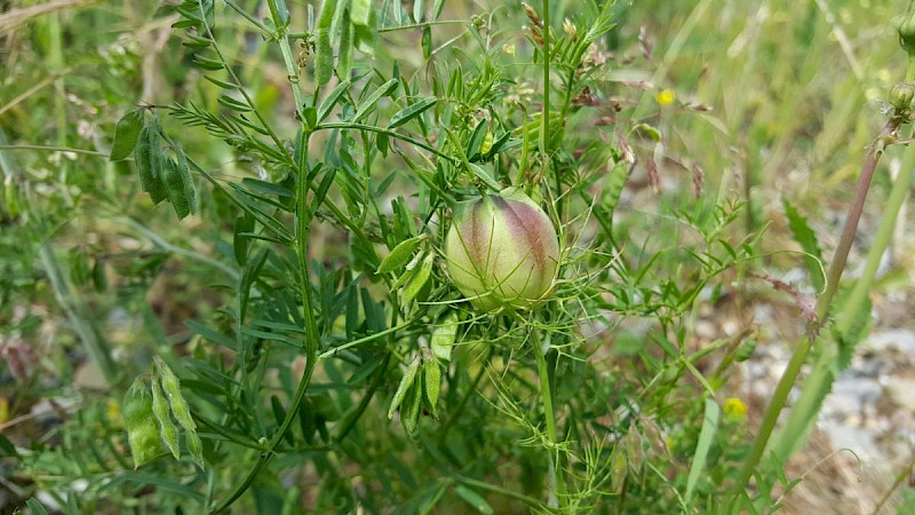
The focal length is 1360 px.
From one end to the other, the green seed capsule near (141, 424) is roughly 1.9 cm.
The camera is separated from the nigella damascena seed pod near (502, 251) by 28.8 cm.
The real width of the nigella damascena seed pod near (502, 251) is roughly 2.4 cm.
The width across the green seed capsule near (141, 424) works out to 0.7 cm.
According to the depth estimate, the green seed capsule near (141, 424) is 30.1 cm from the camera.
